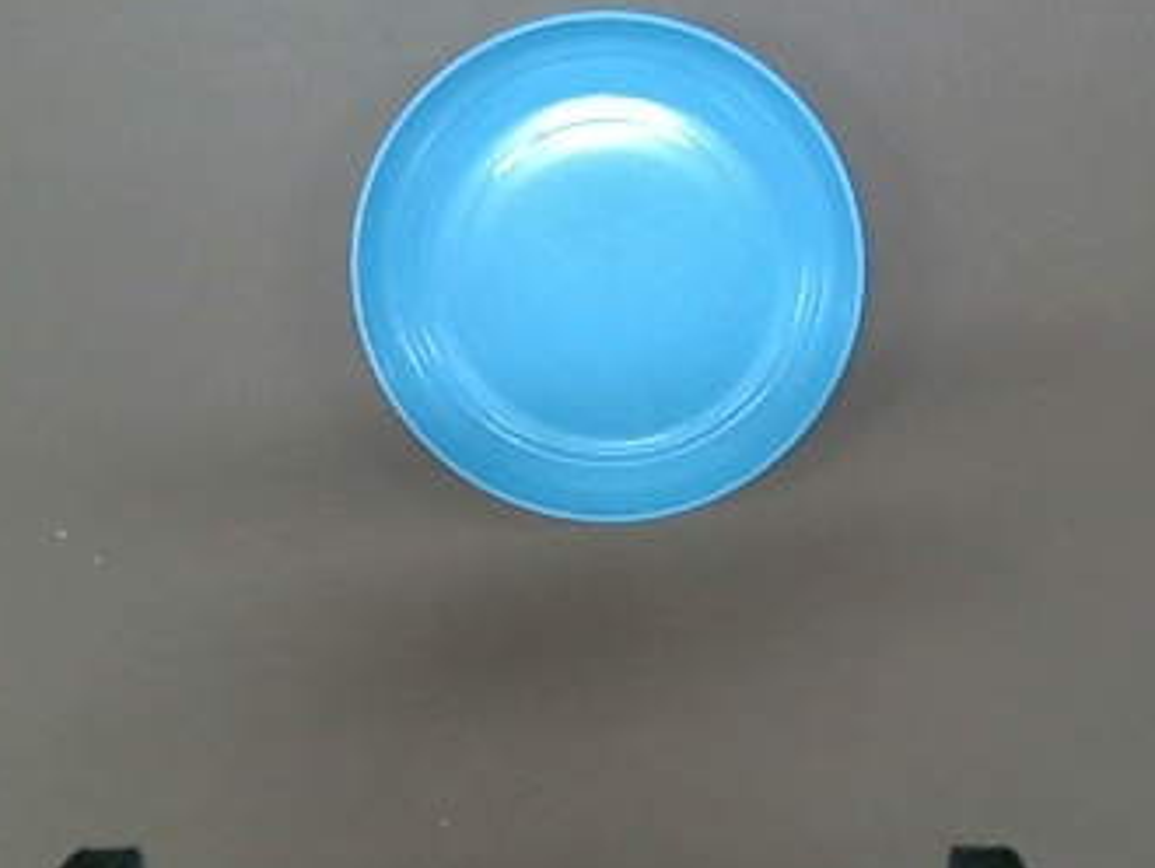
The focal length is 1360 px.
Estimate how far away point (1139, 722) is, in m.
0.589
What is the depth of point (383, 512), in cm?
56.2
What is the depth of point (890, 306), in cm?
55.4
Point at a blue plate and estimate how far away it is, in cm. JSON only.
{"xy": [607, 225], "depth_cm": 53.9}
